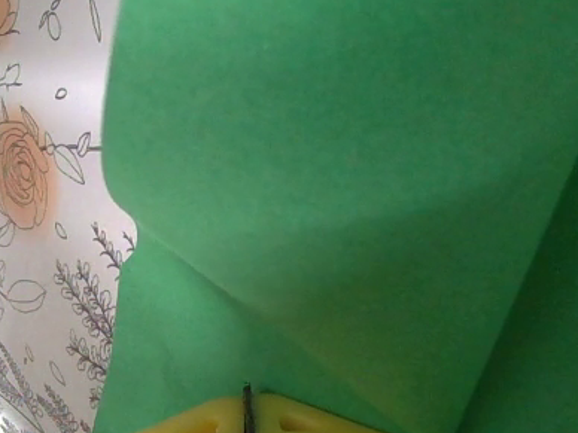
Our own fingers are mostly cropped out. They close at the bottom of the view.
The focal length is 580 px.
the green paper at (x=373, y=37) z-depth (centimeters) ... 6.7
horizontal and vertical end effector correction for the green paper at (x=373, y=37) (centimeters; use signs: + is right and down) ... +1.4, -6.0
